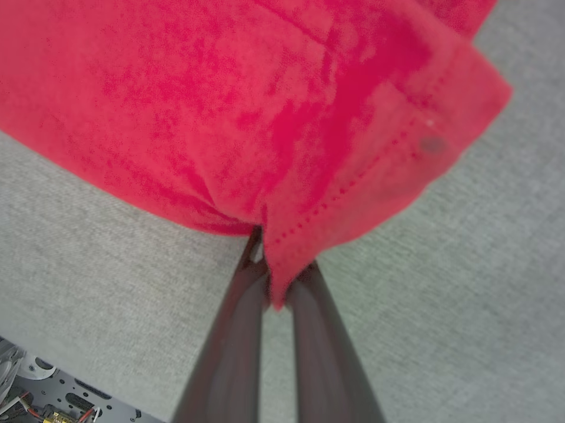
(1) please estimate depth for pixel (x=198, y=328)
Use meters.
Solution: 0.118
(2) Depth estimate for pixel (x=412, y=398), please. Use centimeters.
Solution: 12.5
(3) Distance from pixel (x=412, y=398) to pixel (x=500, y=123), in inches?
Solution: 4.5
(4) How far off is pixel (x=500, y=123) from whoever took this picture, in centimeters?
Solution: 8.8
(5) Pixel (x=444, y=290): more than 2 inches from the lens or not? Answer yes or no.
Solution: Yes.
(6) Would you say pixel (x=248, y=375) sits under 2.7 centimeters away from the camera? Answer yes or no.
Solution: No.
